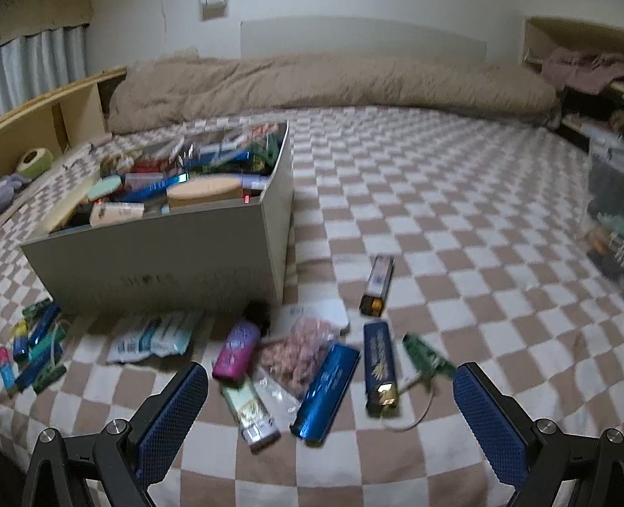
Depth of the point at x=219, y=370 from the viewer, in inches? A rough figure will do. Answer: 7 inches or so.
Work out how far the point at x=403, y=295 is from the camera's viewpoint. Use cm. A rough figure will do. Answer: Close to 26 centimetres.
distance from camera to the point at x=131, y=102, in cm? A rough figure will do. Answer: Estimated at 88 centimetres.
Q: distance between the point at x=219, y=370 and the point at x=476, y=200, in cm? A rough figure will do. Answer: About 44 centimetres.
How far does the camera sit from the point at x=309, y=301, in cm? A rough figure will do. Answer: It's 26 centimetres away.
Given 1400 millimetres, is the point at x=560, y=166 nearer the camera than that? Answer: Yes
